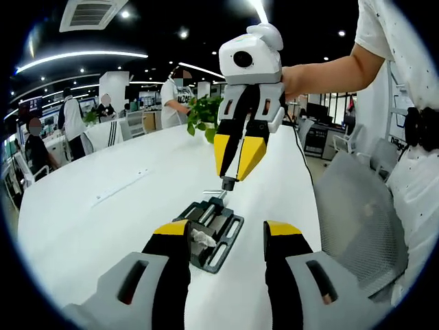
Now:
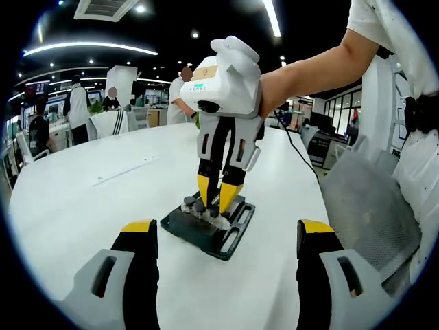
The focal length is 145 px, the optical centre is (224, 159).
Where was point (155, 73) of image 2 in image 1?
[147, 75]
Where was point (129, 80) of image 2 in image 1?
[121, 84]
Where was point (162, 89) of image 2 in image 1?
[156, 89]
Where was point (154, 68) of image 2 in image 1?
[146, 70]
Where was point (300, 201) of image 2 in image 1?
[291, 208]
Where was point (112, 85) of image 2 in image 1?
[105, 92]
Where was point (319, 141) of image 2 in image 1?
[317, 131]
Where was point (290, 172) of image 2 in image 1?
[283, 175]
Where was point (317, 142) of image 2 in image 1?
[314, 133]
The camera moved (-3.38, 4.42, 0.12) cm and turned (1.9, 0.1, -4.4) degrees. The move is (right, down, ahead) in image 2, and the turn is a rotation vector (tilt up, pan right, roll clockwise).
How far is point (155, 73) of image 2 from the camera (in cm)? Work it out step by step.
In image 1: (147, 75)
Lens distortion: too large to triangulate
Estimated depth ≈ 486.2 cm
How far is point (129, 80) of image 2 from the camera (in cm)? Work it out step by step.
In image 1: (121, 84)
Lens distortion: too large to triangulate
Estimated depth ≈ 402.9 cm
